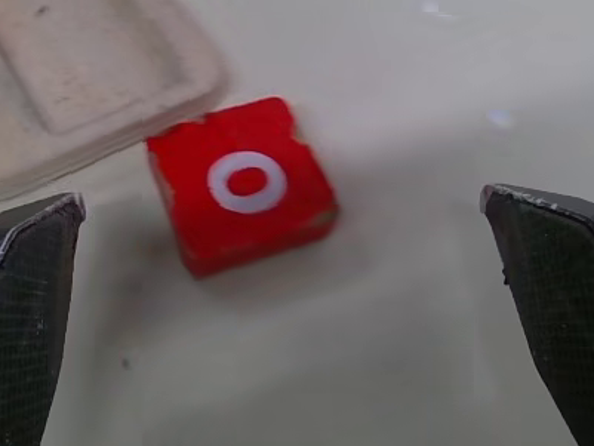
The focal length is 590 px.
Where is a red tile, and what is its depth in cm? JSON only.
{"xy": [248, 194], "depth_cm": 11.1}
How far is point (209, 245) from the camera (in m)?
0.11
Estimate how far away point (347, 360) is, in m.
0.10
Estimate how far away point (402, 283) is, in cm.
10.9
